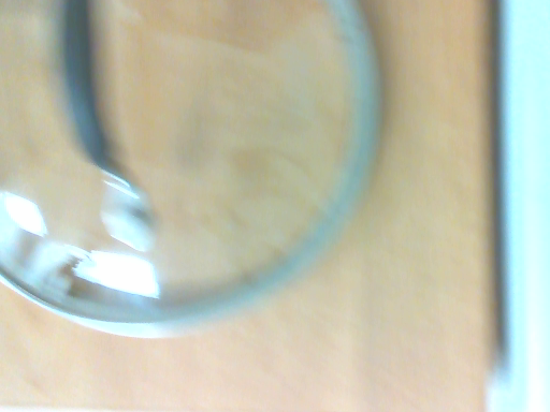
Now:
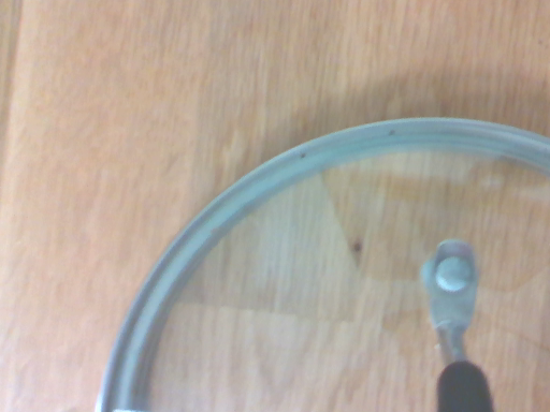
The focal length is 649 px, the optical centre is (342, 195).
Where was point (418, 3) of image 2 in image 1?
out of view
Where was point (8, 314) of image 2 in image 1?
out of view
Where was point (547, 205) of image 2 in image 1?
out of view
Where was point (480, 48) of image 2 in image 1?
out of view
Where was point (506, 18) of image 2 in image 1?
out of view
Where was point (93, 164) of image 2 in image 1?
out of view
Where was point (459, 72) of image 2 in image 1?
out of view
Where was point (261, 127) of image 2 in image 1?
out of view
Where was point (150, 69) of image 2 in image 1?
out of view
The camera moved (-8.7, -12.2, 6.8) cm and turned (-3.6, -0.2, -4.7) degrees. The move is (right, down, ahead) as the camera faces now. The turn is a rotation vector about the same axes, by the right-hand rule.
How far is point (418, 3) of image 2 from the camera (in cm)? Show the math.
Match in image 1: out of view, so can't triangulate
Estimated depth ~ 18.8 cm
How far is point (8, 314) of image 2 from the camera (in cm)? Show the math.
Match in image 1: out of view, so can't triangulate
Estimated depth ~ 19.2 cm
